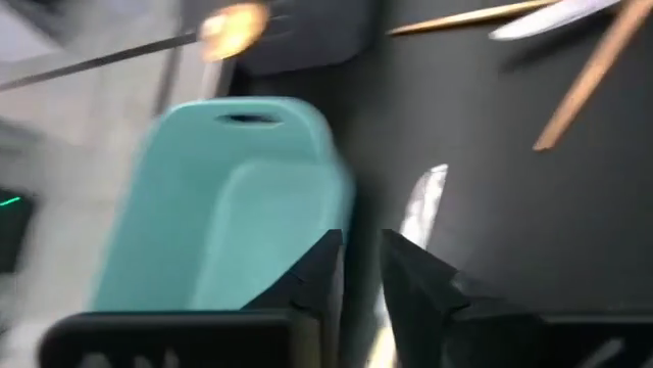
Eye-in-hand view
**Question:** Should the TCP slide left or right to align with the teal bin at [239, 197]?
A: left B: right
**Answer:** A

**Question:** Sideways, where's the thin gold stick at [554, 132] compared to the fingertips?
A: left 12 cm B: right 12 cm
**Answer:** B

**Question:** For the tool to point directly at the thin gold stick at [554, 132], does it move up or down in the camera picture?
A: up B: down
**Answer:** A

**Question:** How much distance separates the camera from the teal bin?
A: 12 cm B: 3 cm C: 6 cm D: 27 cm
**Answer:** D

